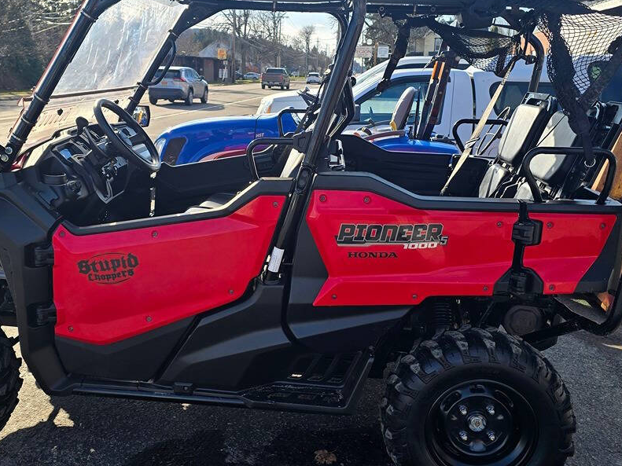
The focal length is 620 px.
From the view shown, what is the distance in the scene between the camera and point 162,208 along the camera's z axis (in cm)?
383

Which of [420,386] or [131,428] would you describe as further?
[131,428]

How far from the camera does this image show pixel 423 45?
8642mm

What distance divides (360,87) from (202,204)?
424 cm

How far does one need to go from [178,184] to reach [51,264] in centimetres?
137

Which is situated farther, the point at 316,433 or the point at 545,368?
the point at 316,433

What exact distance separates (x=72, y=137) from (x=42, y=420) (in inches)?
59.6

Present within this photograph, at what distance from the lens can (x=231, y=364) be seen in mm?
2816

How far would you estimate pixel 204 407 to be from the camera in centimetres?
348

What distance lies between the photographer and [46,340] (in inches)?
110

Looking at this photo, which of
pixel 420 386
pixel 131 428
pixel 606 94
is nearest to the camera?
pixel 420 386

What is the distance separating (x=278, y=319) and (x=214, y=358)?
0.35 metres

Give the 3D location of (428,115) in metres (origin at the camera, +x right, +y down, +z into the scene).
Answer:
(1.13, -1.15, 6.03)

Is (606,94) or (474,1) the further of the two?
(606,94)

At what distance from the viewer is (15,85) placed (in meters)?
37.9

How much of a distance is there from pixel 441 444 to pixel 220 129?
434 cm

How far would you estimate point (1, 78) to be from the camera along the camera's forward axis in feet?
121

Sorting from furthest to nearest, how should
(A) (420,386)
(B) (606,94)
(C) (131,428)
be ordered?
1. (B) (606,94)
2. (C) (131,428)
3. (A) (420,386)

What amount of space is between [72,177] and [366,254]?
1.48m

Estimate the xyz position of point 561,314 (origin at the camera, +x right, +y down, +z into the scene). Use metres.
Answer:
(1.27, 0.41, 3.30)

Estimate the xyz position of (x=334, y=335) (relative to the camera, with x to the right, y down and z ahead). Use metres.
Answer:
(0.10, 0.47, 2.85)

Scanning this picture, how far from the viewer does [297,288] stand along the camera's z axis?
9.07 ft

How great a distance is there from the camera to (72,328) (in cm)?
279
